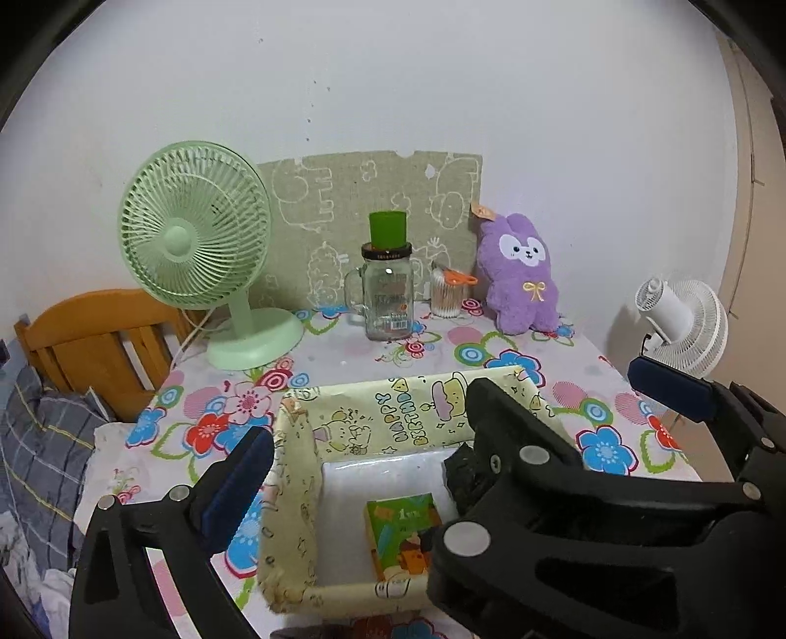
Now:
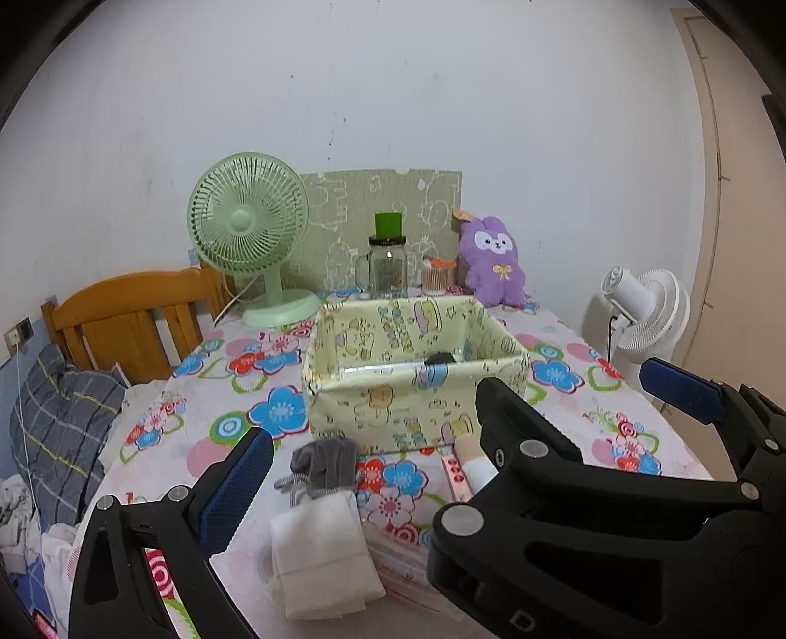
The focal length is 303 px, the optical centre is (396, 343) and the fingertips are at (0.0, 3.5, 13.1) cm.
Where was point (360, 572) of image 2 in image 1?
out of view
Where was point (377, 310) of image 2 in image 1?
[375, 398]
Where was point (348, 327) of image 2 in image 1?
[330, 420]
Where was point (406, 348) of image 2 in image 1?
[418, 440]
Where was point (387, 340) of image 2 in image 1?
[390, 433]
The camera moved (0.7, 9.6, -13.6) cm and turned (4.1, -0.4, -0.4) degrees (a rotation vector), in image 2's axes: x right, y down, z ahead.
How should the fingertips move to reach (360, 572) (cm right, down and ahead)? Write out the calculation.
Same point in image 1: out of view, so can't triangulate
Estimated depth ≈ 14.7 cm
Right of the camera ≈ -2.2 cm
Down from the camera ≈ 14.2 cm
From the fingertips = (right, down, depth) − fingertips = (-2.2, 14.2, 14.7) − (0.0, 3.5, 13.1) = (-2.2, 10.7, 1.6) cm
Would the fingertips close on that exact spot? no
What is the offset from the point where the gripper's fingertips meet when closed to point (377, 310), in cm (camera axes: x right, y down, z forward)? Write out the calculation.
Same point in image 1: (375, 398)
Lens distortion: small
With the camera's turn undone = (375, 398) rotated by (-4.1, 0.4, 0.4) degrees = (376, 421)
Shift in y = 421 − 310 = 111 px
Pixels from centre = 421 − 343 = 78 px
Depth = (focal length × move down − pixels from centre × move ahead) ÷ shift = (303 × 9.6 − 78 × (-13.6)) ÷ 111 = (2908.8 − (-1060.8)) ÷ 111 = 3969.6 ÷ 111 = 35.8 cm
Right of the camera = (x − centre x) × depth ÷ focal length = (377 − 396) × 35.8 ÷ 303 = -2.2 cm
Down from the camera = (y − centre y) × depth ÷ focal length = (310 − 343) × 35.8 ÷ 303 = -3.9 cm
From the fingertips = (right, down, depth) − fingertips = (-2.2, -3.9, 35.8) − (0.0, 3.5, 13.1) = (-2.2, -7.4, 22.7) cm
Would the fingertips close on that exact spot? no
